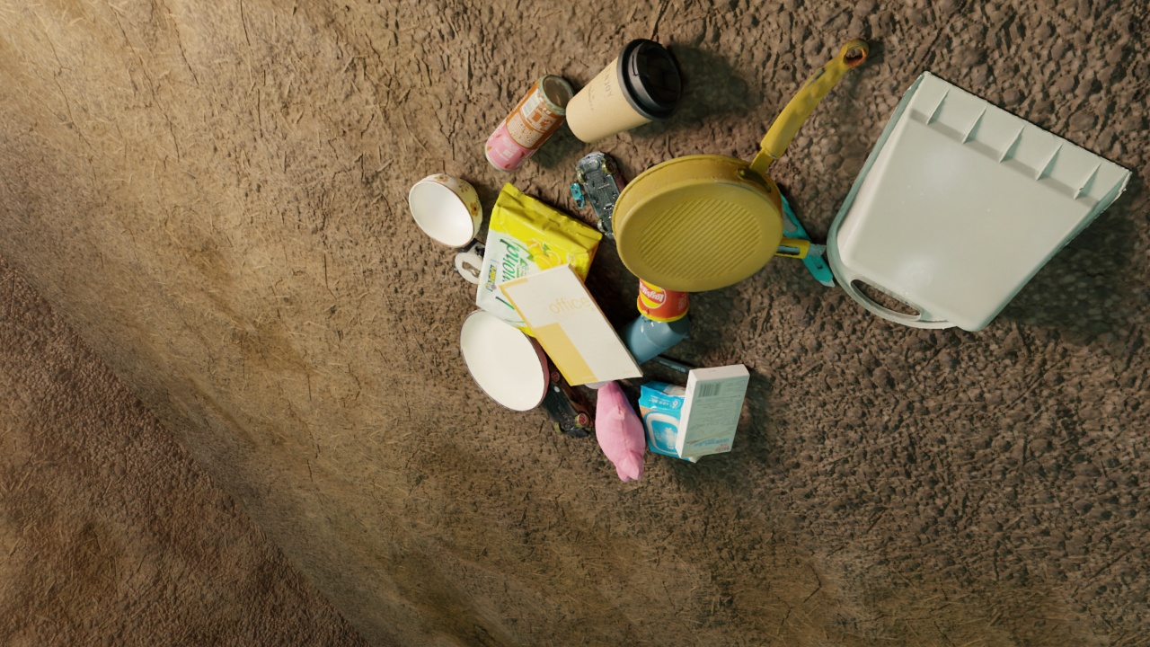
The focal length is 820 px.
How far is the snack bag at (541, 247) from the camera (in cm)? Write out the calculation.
Opposite edges: (556, 210), (498, 318)
Real span ≈ 18.1 cm
Span in the image = √((556 - 498)² + (318 - 210)²) = 123 px
Distance = focal length × real span / span in the image = 820 × 18.1 / 123 = 120.7 cm
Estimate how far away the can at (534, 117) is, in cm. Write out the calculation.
Opposite edges: (567, 81), (494, 166)
Real span ≈ 14.3 cm
Span in the image = √((567 - 494)² + (166 - 81)²) = 112 px
Distance = focal length × real span / span in the image = 820 × 14.3 / 112 = 104.7 cm
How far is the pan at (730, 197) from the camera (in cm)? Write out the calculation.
Opposite edges: (612, 212), (869, 49)
Real span ≈ 33.7 cm
Span in the image = √((869 - 612)² + (212 - 49)²) = 304 px
Distance = focal length × real span / span in the image = 820 × 33.7 / 304 = 90.9 cm
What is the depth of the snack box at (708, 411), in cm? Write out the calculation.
Opposite edges: (717, 366), (698, 458)
Real span ≈ 13.7 cm
Span in the image = √((717 - 698)² + (458 - 366)²) = 94 px
Distance = focal length × real span / span in the image = 820 × 13.7 / 94 = 119.5 cm
